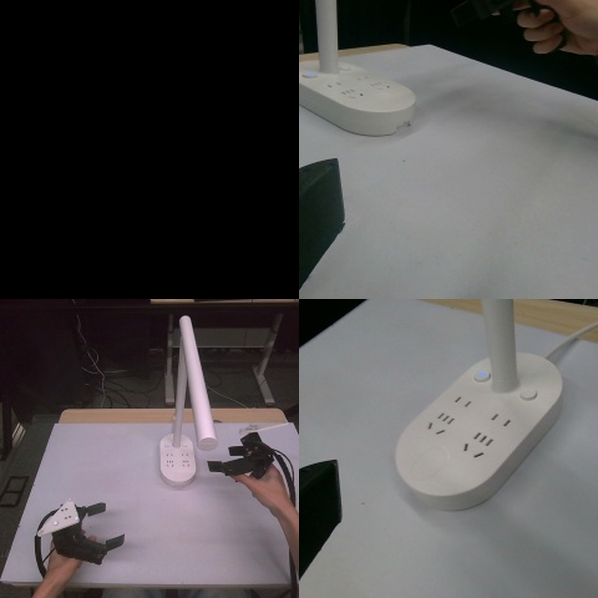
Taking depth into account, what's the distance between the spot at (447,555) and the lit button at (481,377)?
About 167 millimetres, straight-line.

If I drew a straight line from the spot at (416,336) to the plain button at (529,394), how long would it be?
Around 235 millimetres.

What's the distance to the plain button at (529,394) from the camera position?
It's roughly 240 millimetres from the lens.

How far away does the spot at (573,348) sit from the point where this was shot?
Its depth is about 309 millimetres.

